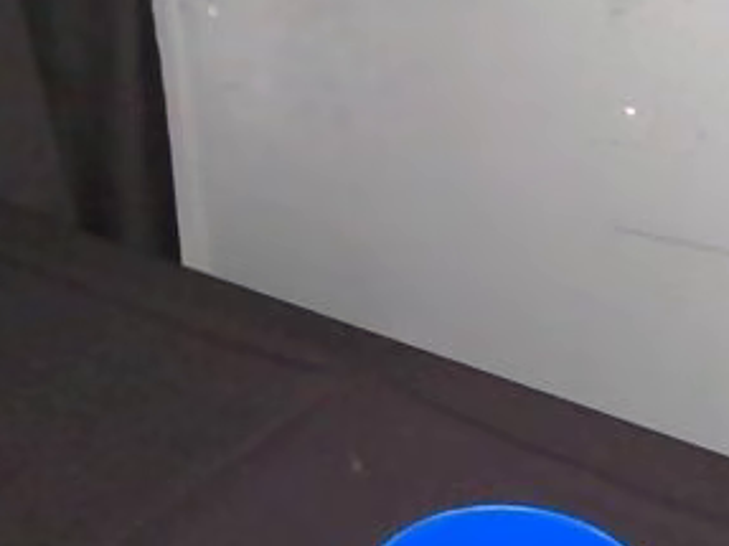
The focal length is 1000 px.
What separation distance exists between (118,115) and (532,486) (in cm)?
63.8

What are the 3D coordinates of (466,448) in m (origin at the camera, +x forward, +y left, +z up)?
(0.417, -0.043, -0.074)

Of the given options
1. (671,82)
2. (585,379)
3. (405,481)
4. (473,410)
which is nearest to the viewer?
(405,481)

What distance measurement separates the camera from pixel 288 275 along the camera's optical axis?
956 mm

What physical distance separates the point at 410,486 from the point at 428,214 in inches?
17.76

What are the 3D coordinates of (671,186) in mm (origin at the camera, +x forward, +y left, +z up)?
(685, -214, 60)

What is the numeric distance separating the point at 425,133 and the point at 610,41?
6.98 inches

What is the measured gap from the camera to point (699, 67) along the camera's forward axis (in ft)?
2.109

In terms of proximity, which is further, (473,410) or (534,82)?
(534,82)

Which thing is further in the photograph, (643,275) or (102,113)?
(102,113)

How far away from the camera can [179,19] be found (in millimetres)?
919

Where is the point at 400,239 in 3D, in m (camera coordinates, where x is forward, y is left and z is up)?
(0.856, -0.031, 0.028)

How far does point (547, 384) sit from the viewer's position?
2.672 ft

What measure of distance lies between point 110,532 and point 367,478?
0.100m

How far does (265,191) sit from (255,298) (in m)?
0.398

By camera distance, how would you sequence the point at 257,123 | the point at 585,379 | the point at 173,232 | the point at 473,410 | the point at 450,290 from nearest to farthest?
the point at 473,410, the point at 585,379, the point at 450,290, the point at 257,123, the point at 173,232

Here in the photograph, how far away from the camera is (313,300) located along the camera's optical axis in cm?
94.8

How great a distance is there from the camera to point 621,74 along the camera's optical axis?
67.9 centimetres

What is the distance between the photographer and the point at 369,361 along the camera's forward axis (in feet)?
1.577

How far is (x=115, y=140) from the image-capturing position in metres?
0.925

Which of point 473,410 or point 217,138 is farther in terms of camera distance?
point 217,138

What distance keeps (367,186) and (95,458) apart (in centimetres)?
47.6

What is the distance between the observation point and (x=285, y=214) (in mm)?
927
